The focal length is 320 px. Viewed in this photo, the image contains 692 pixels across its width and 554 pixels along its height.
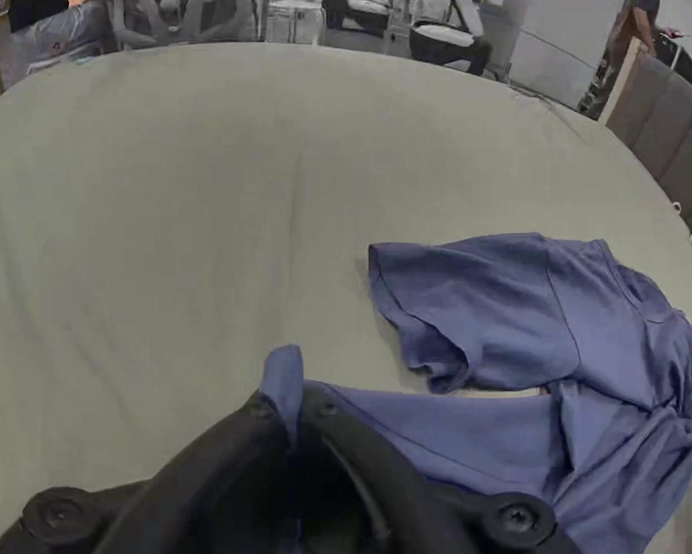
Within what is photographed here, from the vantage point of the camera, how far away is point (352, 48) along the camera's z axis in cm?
223.7

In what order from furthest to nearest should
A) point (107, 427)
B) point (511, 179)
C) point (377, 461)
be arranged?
point (511, 179) → point (107, 427) → point (377, 461)

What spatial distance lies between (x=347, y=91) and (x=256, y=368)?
19.08 inches

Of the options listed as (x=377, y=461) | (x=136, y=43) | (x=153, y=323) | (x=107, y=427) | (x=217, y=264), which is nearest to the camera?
(x=377, y=461)

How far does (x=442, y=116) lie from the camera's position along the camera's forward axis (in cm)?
50.1

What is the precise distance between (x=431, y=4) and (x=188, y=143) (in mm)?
3396

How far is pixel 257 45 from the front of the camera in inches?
24.20

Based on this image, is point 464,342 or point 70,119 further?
point 70,119

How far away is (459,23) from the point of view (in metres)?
2.142

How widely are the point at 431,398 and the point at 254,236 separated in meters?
0.194

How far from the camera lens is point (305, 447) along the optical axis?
0.086 metres

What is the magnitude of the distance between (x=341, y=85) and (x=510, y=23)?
2.957 meters

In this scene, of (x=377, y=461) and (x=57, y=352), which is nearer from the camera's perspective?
(x=377, y=461)

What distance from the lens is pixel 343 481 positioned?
2.83 inches

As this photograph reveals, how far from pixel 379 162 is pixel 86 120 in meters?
0.465

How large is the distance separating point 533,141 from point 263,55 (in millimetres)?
596

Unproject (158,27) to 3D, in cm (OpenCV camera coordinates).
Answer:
(-50.9, -72.7, 60.5)

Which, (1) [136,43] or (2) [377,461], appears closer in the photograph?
(2) [377,461]

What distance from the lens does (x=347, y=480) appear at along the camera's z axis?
7.1cm

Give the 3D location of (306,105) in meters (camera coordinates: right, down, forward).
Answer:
(-0.053, -0.262, 0.437)

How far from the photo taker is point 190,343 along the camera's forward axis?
0.670ft

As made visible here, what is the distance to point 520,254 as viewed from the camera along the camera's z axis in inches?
10.11

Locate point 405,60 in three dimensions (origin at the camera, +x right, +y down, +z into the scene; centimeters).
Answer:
(17.7, -55.2, 69.4)
